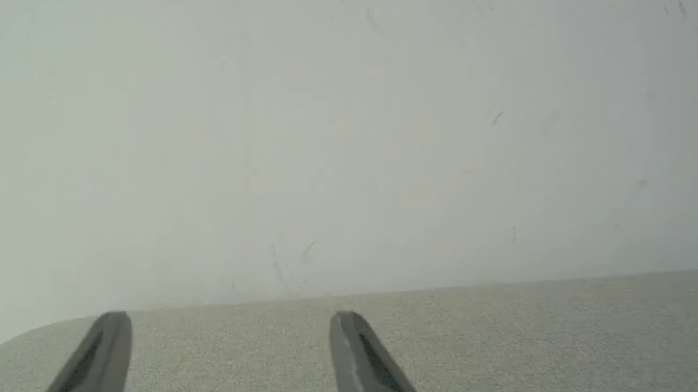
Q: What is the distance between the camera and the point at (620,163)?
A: 0.579 metres
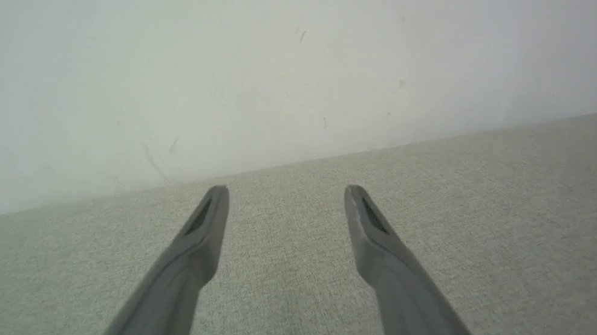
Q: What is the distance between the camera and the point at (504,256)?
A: 0.177 metres
